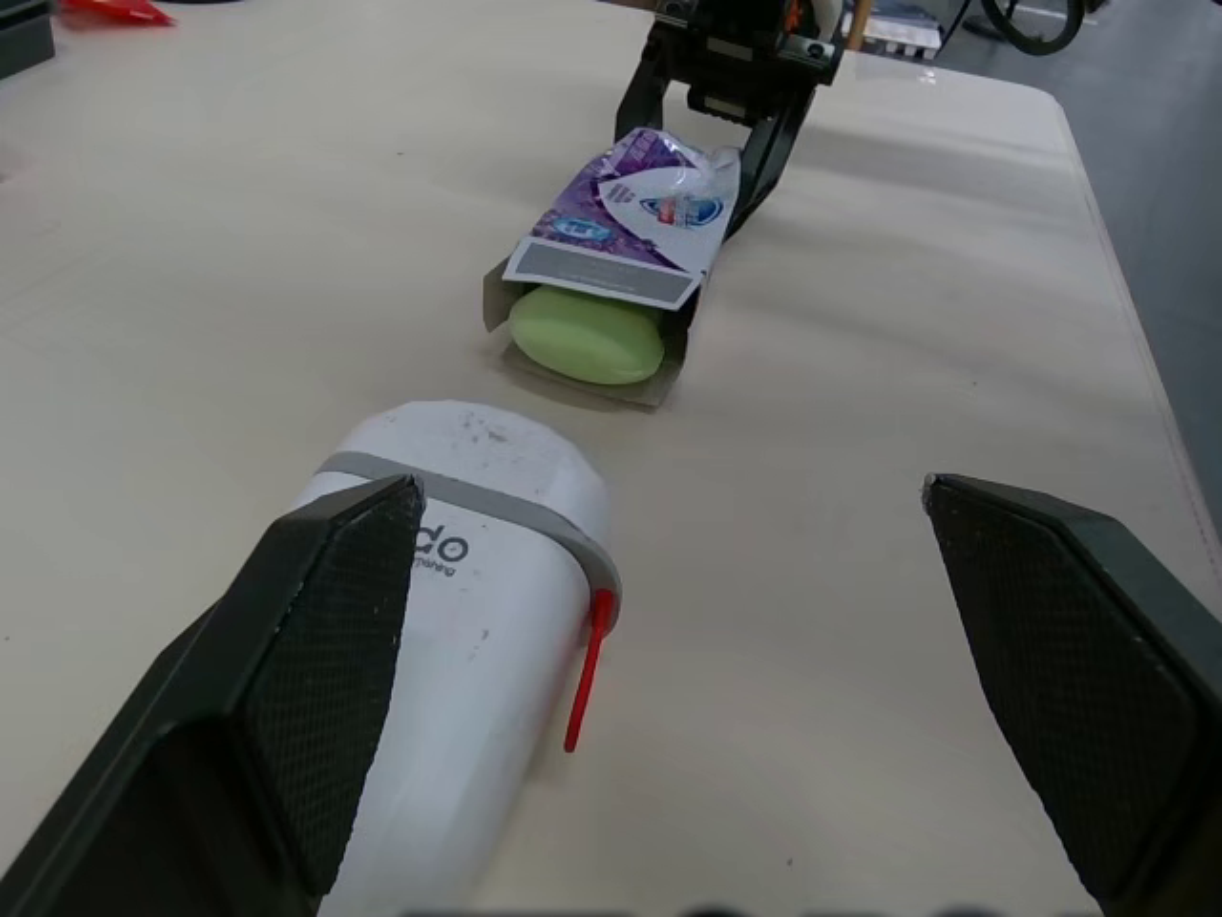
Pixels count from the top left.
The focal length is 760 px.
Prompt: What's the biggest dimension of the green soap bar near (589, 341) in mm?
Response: 53 millimetres

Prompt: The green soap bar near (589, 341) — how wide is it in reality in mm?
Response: 28 millimetres

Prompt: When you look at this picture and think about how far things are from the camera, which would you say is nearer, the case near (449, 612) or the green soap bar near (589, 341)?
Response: the case

